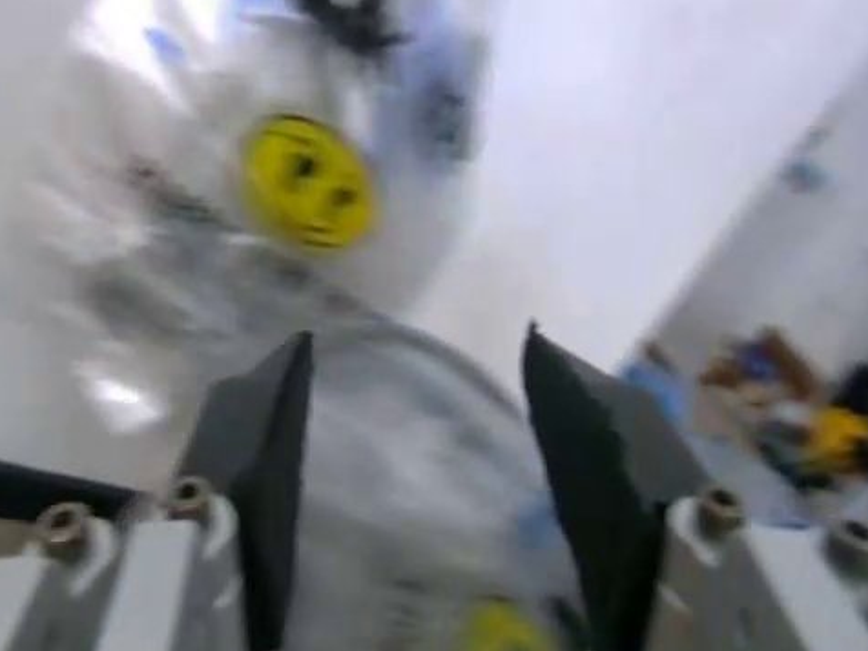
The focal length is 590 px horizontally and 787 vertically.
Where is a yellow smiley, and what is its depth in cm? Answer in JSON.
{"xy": [309, 181], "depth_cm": 40.5}
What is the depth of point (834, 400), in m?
4.050
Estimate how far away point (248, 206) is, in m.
0.399
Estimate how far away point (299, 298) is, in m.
0.467
